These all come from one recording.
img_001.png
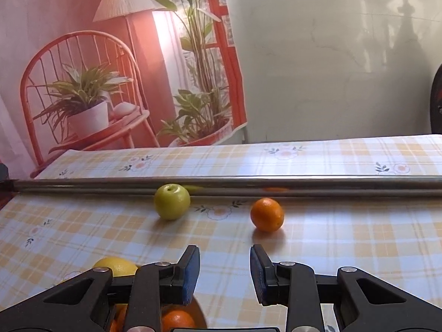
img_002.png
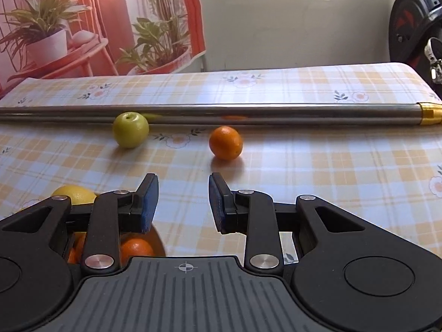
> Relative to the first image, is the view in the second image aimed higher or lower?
lower
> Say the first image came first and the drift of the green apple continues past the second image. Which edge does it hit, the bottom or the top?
the top
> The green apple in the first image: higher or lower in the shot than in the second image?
lower
